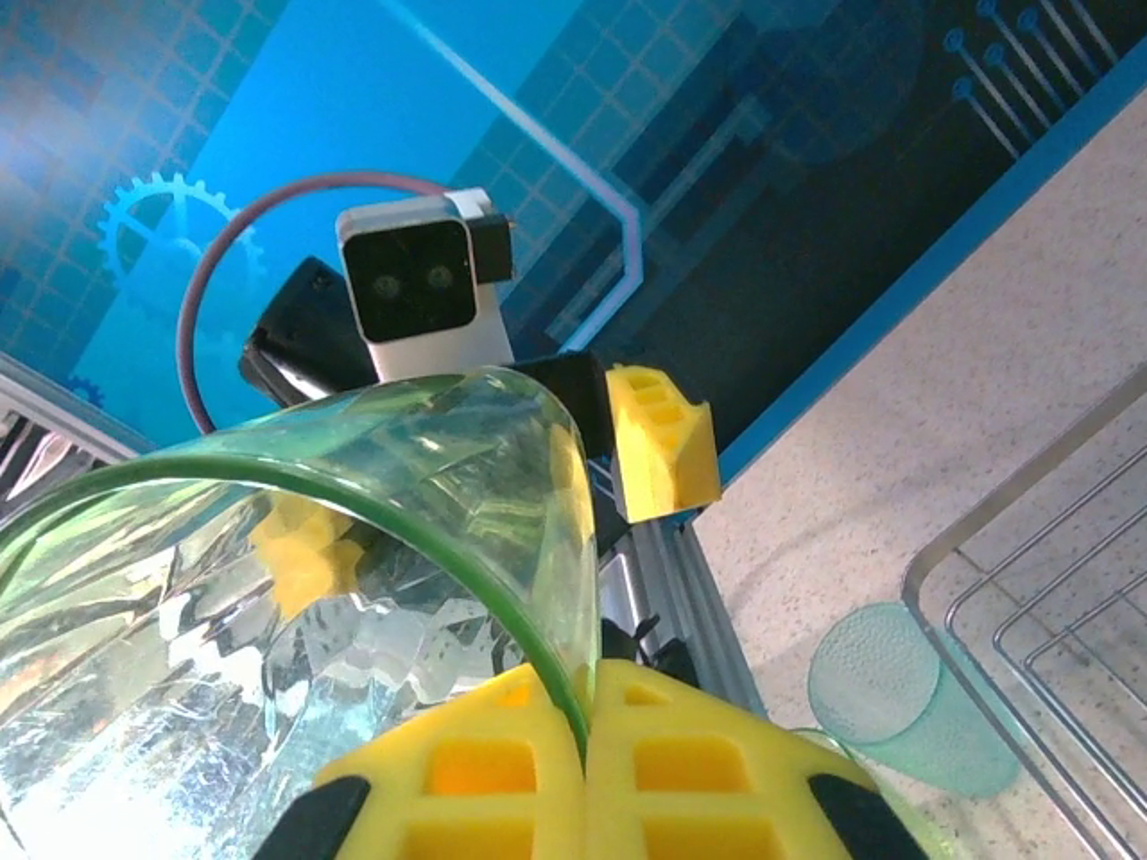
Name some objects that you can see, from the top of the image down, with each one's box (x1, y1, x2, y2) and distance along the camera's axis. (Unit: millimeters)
1. metal wire dish rack: [903, 364, 1147, 858]; 407 mm
2. teal glass cup: [808, 602, 1020, 797]; 348 mm

